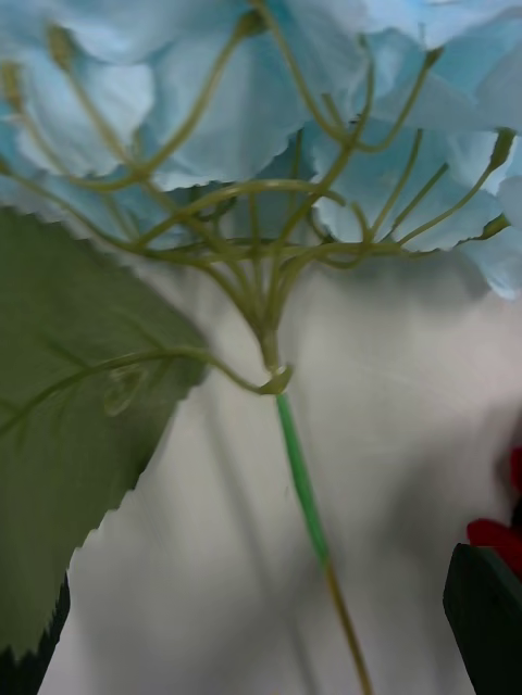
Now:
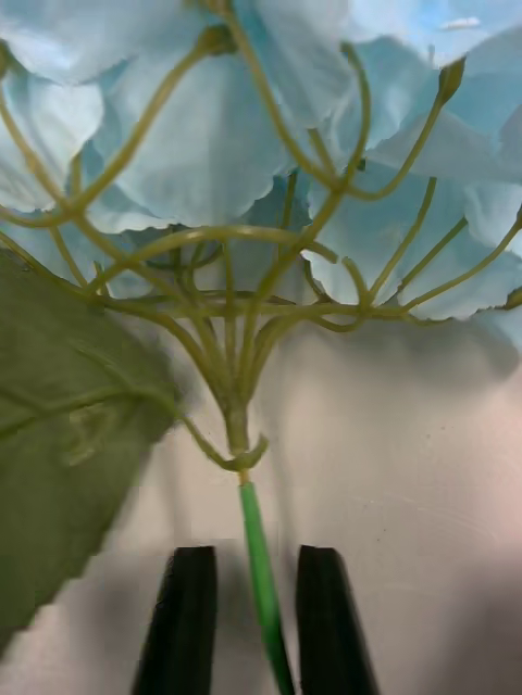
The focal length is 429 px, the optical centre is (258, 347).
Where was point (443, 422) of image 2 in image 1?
[427, 335]
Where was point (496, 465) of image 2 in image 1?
[469, 370]
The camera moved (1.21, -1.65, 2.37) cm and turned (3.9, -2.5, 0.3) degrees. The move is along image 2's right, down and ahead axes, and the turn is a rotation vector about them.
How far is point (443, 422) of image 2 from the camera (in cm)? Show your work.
Same point in image 1: (427, 335)
Lens distortion: small
Without the rotation = (427, 335) rotated by (-3.9, 2.5, -0.3) degrees = (449, 363)
Shift in y = 363 - 422 = -59 px
Pixels from centre = 363 - 347 = 16 px
Depth = (focal length × move down - pixels from centre × move ahead) / shift = (429 × (-1.65) - 16 × 2.37) / (-59) = (-707.85 - 37.92) / (-59) = -745.77 / (-59) = 12.6 cm
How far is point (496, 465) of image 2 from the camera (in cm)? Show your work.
Same point in image 1: (469, 370)
Lens distortion: small
Without the rotation = (469, 370) rotated by (-3.9, 2.5, -0.3) degrees = (494, 399)
Shift in y = 399 - 465 = -66 px
Pixels from centre = 399 - 347 = 52 px
Depth = (focal length × move down - pixels from centre × move ahead) / shift = (429 × (-1.65) - 52 × 2.37) / (-66) = (-707.85 - 123.24) / (-66) = -831.09 / (-66) = 12.6 cm
